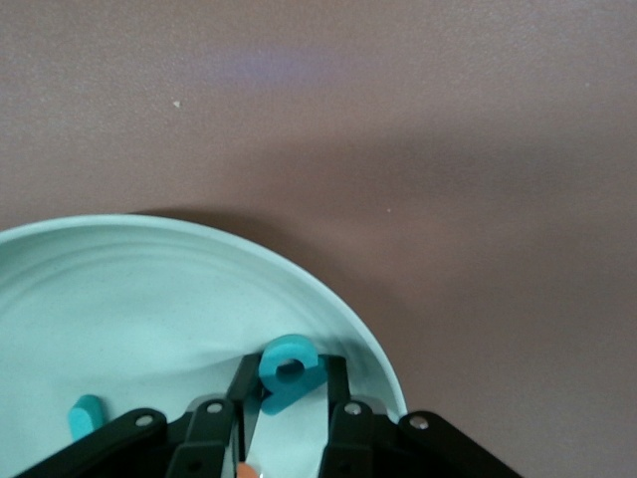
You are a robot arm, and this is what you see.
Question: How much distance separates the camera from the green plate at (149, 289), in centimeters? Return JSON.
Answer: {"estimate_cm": 14.2}

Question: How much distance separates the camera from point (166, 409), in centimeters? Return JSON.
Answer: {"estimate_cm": 15.7}

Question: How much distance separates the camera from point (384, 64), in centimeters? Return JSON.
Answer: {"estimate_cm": 13.2}

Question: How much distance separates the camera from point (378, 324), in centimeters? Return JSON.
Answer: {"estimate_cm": 15.9}

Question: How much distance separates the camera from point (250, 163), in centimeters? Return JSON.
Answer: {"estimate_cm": 13.8}

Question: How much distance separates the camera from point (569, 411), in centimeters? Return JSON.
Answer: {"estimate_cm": 17.7}

